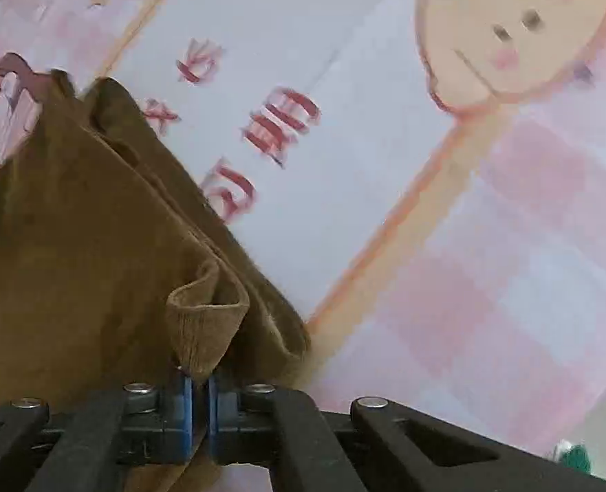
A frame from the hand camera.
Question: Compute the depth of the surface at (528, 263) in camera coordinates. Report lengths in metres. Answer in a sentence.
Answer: The camera is separated from the surface at (528, 263) by 0.135 metres.

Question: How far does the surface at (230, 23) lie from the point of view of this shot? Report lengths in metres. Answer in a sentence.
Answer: The surface at (230, 23) appears at a camera distance of 0.220 metres.

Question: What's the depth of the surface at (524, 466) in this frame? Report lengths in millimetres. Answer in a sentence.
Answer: The surface at (524, 466) appears at a camera distance of 68 millimetres.

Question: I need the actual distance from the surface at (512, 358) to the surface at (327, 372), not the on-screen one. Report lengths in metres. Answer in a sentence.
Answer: The distance separating the surface at (512, 358) and the surface at (327, 372) is roughly 0.056 metres.

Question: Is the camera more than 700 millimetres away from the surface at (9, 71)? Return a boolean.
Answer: false

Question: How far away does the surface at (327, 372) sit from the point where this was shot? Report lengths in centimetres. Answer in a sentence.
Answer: In camera coordinates, the surface at (327, 372) has a depth of 15.5 centimetres.

